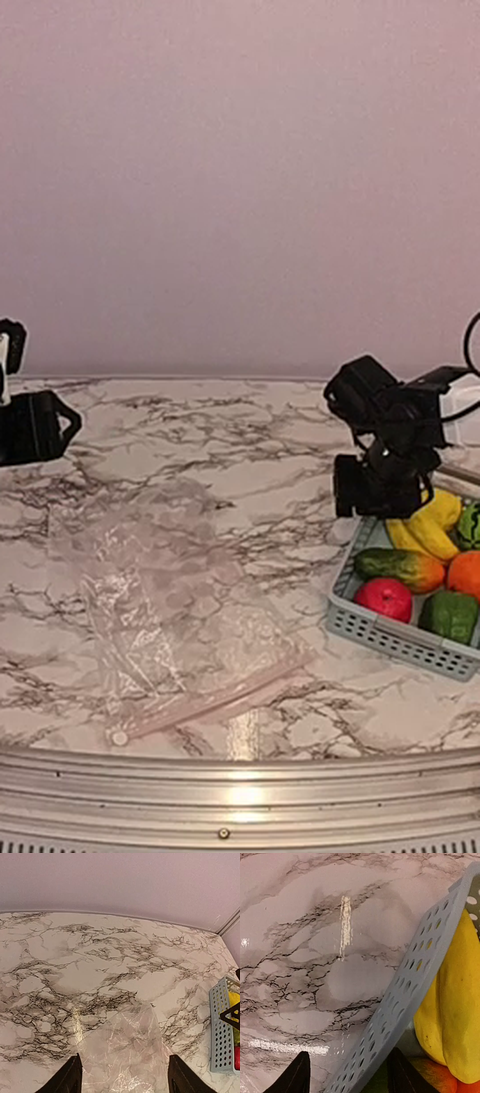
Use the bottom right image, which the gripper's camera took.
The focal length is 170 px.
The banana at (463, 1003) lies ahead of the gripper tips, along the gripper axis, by 0.8 centimeters.
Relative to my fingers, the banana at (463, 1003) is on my right.
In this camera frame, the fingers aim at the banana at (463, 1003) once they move up.
